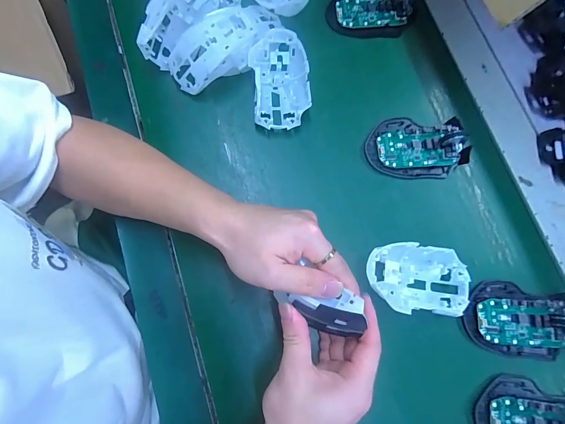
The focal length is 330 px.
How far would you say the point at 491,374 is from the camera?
354 millimetres

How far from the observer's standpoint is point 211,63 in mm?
372

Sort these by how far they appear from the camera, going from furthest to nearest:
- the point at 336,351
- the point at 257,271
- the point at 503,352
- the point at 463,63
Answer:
1. the point at 463,63
2. the point at 503,352
3. the point at 336,351
4. the point at 257,271

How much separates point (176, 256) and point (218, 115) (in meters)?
0.18

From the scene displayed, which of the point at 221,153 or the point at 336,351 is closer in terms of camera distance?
the point at 336,351

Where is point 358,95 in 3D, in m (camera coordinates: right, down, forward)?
(0.094, -0.146, 0.426)

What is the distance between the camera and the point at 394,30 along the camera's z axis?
443 millimetres

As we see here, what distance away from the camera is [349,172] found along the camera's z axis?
1.310ft

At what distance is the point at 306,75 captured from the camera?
1.301 feet

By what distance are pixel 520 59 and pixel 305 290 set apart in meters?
0.42

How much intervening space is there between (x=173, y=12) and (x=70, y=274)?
0.32 metres

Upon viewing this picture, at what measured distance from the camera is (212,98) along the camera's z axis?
0.40 m

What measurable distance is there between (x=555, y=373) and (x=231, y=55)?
19.03 inches

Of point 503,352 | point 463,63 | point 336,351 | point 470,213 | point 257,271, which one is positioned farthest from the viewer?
point 463,63

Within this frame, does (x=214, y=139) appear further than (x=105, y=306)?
Yes

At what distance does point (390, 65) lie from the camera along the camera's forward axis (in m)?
0.44

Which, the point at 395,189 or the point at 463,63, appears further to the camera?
the point at 463,63

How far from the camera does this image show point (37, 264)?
0.23 meters

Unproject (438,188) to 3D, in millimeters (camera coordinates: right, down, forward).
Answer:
(180, -28, 402)

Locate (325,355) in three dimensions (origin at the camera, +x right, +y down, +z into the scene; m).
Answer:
(0.042, 0.143, 0.334)

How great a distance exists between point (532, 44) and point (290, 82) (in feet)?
1.03

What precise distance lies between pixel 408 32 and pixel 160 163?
363 millimetres

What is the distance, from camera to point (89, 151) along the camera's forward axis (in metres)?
0.29
